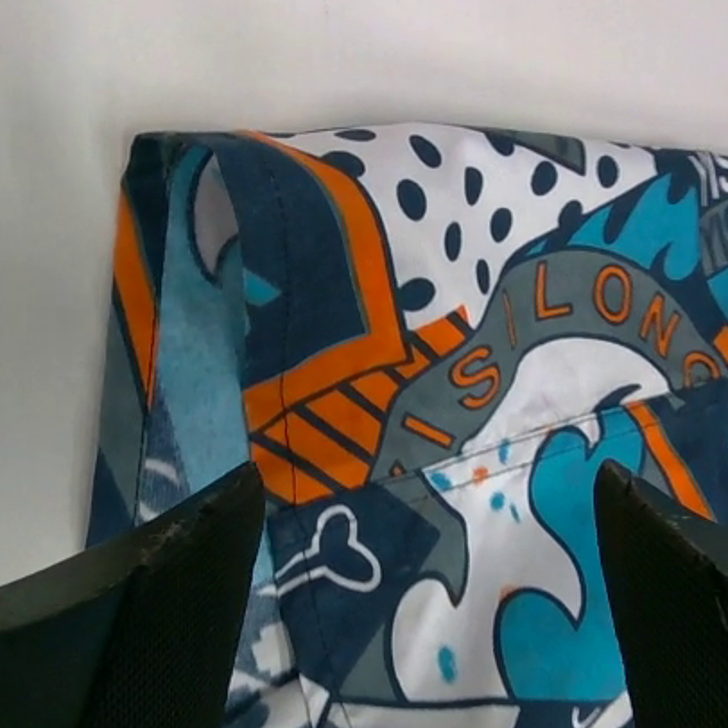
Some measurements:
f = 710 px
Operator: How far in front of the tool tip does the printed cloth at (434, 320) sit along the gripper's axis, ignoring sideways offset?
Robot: 6.3 centimeters
